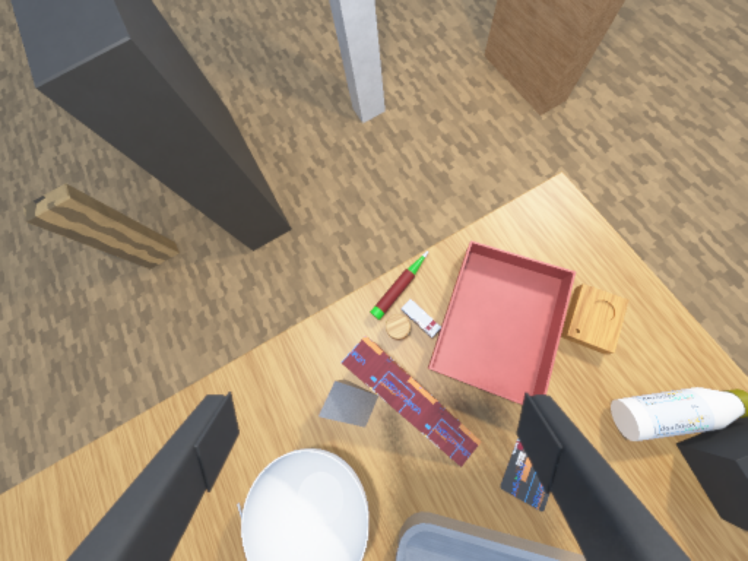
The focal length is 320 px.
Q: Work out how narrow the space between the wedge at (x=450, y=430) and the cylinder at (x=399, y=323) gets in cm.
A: 2.0
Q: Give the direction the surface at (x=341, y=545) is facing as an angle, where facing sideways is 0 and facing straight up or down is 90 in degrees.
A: 40
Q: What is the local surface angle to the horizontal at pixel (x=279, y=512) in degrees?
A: 46
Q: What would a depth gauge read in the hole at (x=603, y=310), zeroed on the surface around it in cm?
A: 0.3
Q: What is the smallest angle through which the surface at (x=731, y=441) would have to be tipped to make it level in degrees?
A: 90
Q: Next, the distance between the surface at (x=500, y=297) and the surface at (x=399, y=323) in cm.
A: 14.8
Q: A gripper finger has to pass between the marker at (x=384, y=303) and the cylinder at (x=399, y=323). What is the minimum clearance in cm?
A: 0.9
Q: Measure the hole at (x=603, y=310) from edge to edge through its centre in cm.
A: 2.9
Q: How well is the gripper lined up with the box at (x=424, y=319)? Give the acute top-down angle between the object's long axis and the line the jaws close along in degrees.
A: 45
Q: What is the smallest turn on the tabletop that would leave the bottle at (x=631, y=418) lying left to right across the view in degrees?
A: 9
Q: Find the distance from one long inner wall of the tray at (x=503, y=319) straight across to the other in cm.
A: 13.4
